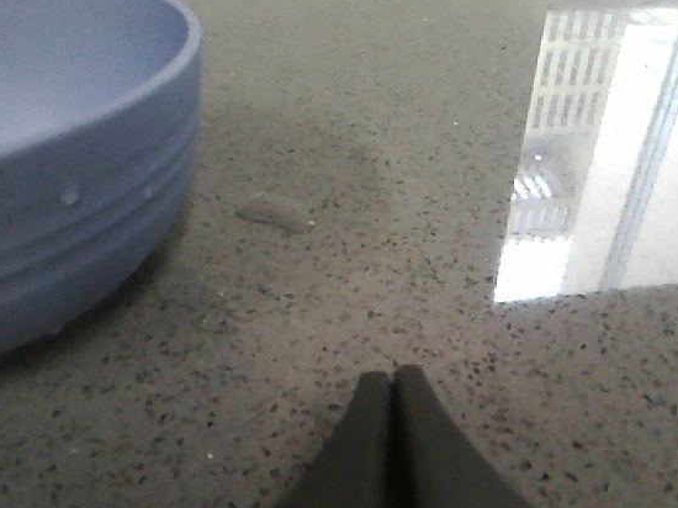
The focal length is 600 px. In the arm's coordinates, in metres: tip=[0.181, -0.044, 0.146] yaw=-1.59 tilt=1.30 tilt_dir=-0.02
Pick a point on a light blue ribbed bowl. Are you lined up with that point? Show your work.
Light blue ribbed bowl: at (84, 151)
Going straight down, the gripper lands at: (398, 505)
Gap right in the picture ~ -0.066 m
Gap up in the picture ~ 0.041 m
Picture right, in the arm's axes = (cos(yaw), sin(yaw)) = (cos(-1.59), sin(-1.59)) = (-0.019, -1.000)
Picture up, in the arm's axes = (-sin(yaw), cos(yaw)) = (1.000, -0.019)
Move = gap right * picture right + gap up * picture up = -0.066 * (-0.019, -1.000) + 0.041 * (1.000, -0.019) = (0.042, 0.065) m
Target = tip + move = (0.181, -0.044) + (0.042, 0.065) = (0.223, 0.021) m
Length of the move = sqrt(0.042**2 + 0.065**2) = 0.077 m
Lined up (within 0.02 m)? 0.077 >= 0.02, so no
